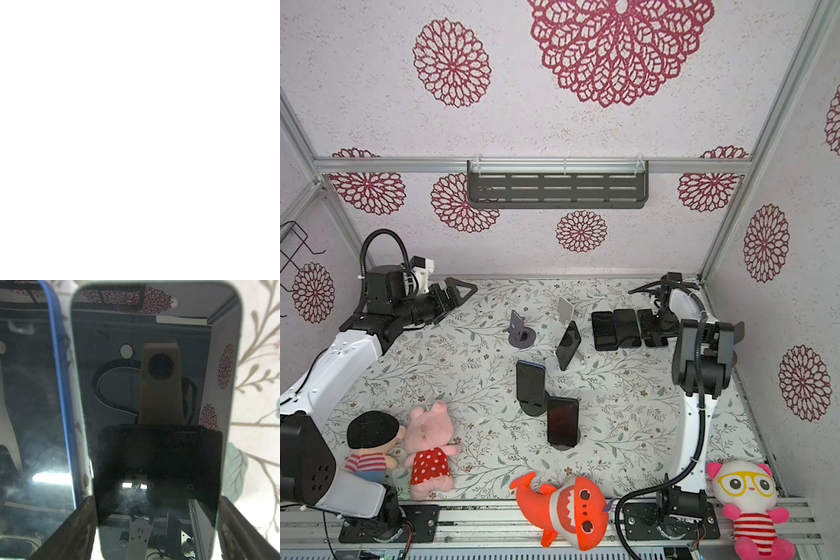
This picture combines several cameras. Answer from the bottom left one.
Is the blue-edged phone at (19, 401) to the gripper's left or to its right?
left

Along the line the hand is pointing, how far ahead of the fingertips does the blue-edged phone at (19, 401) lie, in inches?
about 0.3 inches

